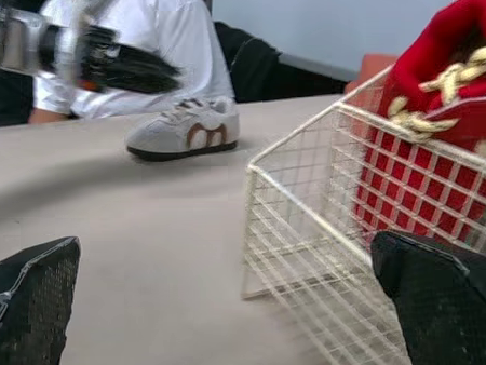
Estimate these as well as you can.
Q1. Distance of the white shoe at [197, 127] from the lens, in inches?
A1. 20.4 inches.

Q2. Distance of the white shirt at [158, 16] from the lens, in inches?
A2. 35.6 inches.

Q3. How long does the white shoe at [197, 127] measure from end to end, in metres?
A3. 0.144 metres.

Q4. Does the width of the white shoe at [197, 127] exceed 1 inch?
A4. Yes.

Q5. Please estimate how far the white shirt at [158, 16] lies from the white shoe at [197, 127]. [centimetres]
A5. 50.0 centimetres.

